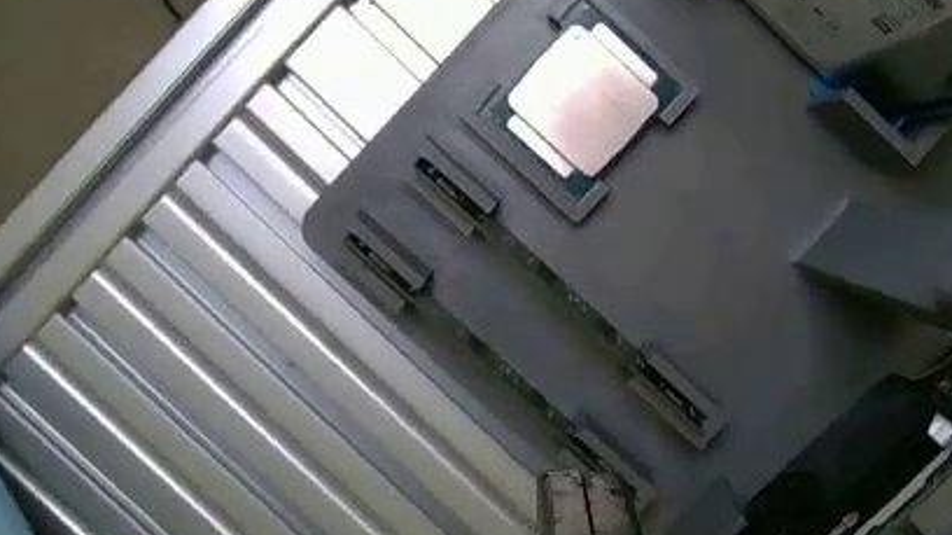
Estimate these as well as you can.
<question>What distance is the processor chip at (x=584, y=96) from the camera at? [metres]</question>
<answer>0.320 metres.</answer>
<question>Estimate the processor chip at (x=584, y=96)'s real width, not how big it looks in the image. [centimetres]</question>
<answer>4.3 centimetres.</answer>
